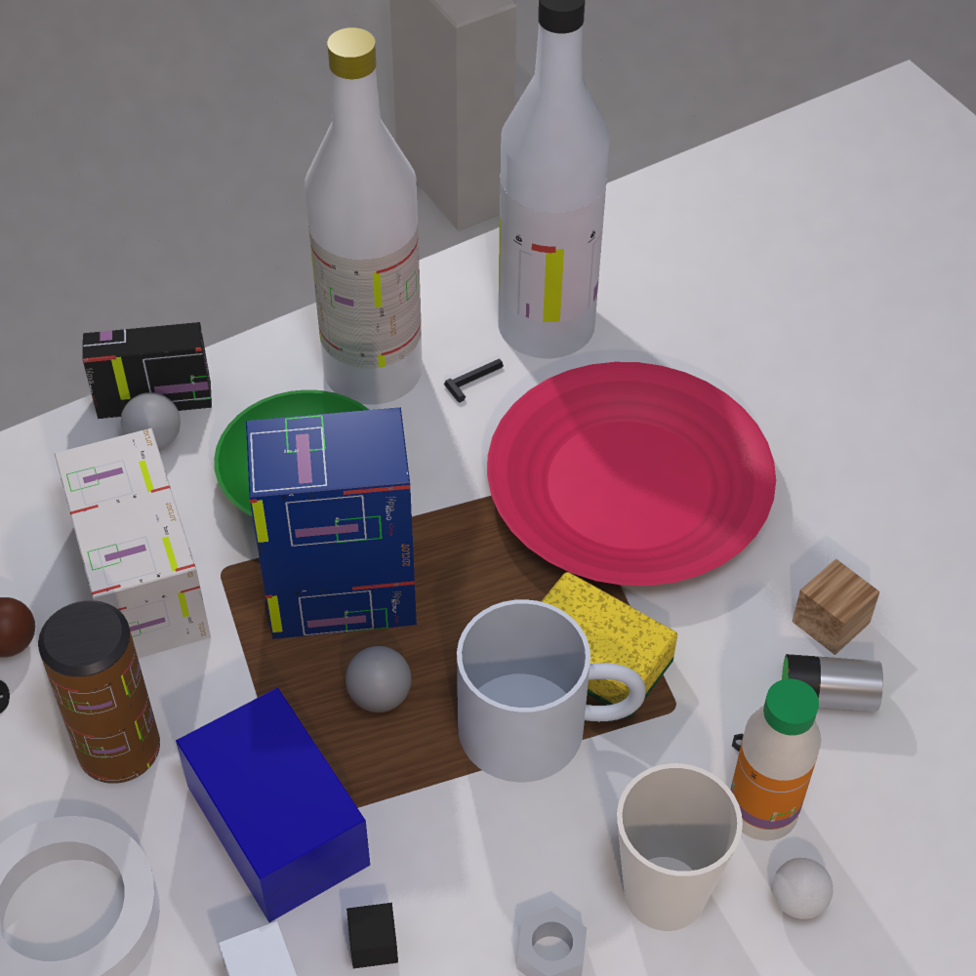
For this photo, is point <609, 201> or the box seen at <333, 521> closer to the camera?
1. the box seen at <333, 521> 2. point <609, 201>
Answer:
1
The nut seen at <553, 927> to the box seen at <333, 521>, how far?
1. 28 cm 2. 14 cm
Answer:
1
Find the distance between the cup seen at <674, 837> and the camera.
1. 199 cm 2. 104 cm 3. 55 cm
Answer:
2
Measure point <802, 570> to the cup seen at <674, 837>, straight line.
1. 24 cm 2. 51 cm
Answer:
1
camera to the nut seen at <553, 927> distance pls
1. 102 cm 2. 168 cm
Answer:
1
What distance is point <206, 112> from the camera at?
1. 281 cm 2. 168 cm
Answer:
1
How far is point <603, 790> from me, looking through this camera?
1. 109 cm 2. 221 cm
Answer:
1
